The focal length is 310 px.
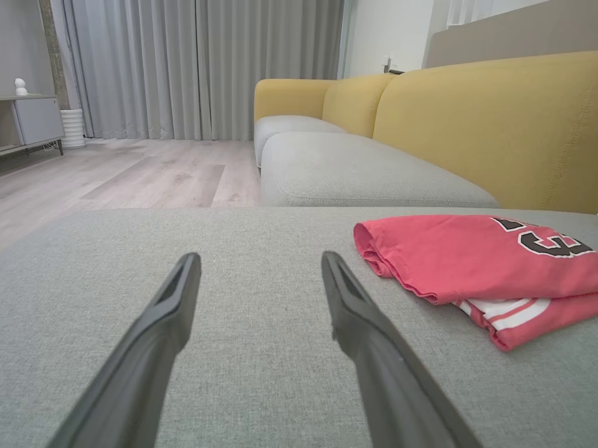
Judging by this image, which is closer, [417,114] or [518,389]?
[518,389]

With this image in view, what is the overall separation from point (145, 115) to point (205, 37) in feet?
3.499

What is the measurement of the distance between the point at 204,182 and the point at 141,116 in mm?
2080

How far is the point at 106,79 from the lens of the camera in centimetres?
310.3

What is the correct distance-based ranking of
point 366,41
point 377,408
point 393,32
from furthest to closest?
1. point 366,41
2. point 393,32
3. point 377,408

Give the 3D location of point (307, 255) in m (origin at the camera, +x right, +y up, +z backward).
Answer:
(0.008, -0.034, -0.334)

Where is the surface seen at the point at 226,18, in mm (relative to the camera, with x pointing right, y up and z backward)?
(-748, 2126, -3114)

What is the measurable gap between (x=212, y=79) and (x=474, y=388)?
369.3 centimetres

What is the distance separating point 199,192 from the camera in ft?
5.559

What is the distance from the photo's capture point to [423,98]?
49.38 inches

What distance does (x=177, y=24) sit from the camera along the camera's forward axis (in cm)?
305.1

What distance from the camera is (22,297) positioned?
0.787 feet

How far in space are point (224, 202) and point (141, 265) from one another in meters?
1.317

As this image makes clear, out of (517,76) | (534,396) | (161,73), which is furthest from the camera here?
(161,73)

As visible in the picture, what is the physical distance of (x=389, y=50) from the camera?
2.217 metres

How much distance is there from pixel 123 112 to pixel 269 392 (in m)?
3.886

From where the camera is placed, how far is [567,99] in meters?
0.711

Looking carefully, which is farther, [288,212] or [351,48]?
[351,48]

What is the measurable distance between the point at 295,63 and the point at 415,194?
3162mm

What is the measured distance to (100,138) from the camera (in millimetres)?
3282

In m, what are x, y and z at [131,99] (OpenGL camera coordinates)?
(-1.861, 1.396, -3.221)

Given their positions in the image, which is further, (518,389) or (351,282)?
(518,389)

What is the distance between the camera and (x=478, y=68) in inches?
40.13
